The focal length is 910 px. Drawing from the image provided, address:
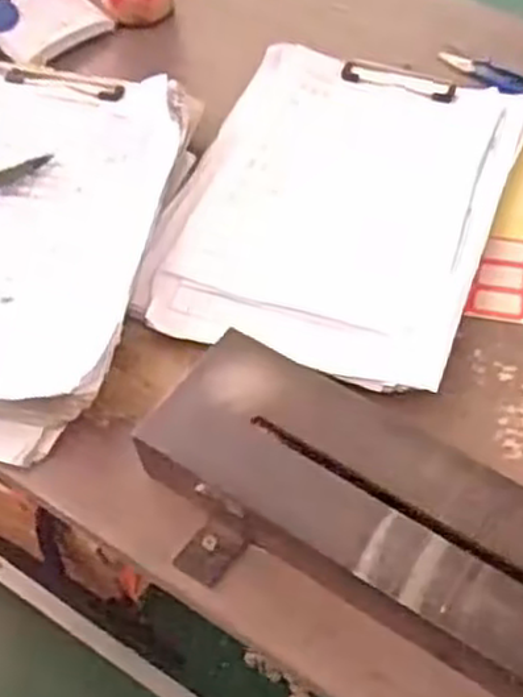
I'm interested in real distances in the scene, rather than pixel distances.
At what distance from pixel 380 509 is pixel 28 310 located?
278mm

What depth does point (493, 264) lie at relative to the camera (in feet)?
2.175

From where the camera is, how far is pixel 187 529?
55.0cm

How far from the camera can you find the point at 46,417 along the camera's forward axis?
570 mm

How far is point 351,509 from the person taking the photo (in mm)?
503

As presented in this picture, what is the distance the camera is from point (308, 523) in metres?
0.499

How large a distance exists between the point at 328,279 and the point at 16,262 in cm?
21.9

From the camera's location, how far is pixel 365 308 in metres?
0.640

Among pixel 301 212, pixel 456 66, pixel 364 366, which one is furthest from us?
pixel 456 66

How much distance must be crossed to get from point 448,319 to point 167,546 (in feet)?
0.795

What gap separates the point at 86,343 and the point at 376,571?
0.241 meters

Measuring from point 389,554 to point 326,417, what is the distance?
0.312ft

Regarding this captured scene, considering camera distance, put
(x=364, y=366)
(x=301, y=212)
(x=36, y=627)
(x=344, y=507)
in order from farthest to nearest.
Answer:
(x=36, y=627)
(x=301, y=212)
(x=364, y=366)
(x=344, y=507)

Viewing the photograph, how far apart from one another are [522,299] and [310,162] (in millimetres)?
195

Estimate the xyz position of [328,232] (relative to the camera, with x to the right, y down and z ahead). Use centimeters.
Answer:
(5.0, -8.4, 67.9)

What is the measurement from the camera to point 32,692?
1106 millimetres

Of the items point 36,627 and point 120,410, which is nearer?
point 120,410

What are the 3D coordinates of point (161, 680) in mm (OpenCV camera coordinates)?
(-125, 411, 1092)

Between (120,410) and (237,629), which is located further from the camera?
(120,410)

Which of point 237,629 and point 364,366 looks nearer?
point 237,629

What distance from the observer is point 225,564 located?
1.756ft

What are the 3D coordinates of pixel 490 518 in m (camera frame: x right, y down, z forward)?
(0.128, 0.094, 0.495)

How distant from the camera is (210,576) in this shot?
0.529 meters
